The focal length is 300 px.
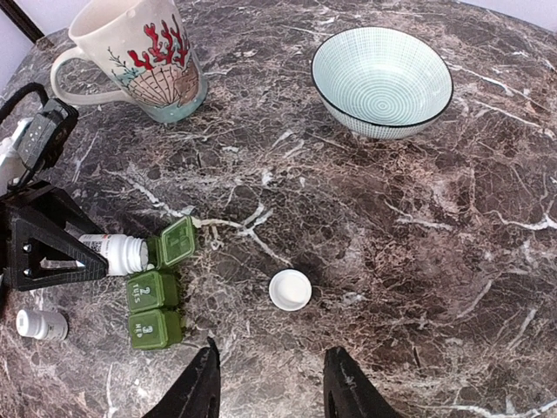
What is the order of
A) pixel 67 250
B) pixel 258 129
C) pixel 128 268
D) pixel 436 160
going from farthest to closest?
1. pixel 258 129
2. pixel 436 160
3. pixel 128 268
4. pixel 67 250

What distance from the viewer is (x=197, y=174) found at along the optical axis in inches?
10.55

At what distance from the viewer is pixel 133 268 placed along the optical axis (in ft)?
0.686

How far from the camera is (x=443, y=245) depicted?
0.672ft

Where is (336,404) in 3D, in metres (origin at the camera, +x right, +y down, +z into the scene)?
(0.021, 0.062, 0.080)

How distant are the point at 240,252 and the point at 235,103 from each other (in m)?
0.152

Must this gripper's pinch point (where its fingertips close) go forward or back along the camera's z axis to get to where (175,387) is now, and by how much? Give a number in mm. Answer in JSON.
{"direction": "back", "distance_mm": 26}

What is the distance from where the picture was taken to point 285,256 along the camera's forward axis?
0.227 metres

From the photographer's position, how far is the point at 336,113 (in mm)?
202

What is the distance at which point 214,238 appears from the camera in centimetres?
24.4

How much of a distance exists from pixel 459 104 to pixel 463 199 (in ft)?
0.336

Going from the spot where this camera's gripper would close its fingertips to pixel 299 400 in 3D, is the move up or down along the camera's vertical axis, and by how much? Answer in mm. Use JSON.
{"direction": "down", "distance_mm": 87}

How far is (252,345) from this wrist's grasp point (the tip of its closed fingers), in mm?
126

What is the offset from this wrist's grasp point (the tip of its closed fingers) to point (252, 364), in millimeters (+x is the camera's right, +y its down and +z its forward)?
(-14, 64, 110)

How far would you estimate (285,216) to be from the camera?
0.238 m

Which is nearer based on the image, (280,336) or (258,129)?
(280,336)

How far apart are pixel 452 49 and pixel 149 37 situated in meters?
0.316

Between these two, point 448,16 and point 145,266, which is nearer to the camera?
point 145,266

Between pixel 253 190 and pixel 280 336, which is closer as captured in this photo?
pixel 280 336

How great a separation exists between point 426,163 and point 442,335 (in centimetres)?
14.1

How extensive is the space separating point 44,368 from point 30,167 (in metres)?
0.226

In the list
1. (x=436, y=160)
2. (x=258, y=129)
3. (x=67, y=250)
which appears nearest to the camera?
(x=67, y=250)

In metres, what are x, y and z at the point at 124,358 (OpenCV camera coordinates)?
(-0.130, 0.132, 0.221)

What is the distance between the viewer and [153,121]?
30.4 cm

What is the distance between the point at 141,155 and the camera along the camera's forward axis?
29.1 centimetres

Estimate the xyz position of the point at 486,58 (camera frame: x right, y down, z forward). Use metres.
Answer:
(0.252, -0.176, 0.253)

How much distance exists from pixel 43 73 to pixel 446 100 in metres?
0.657
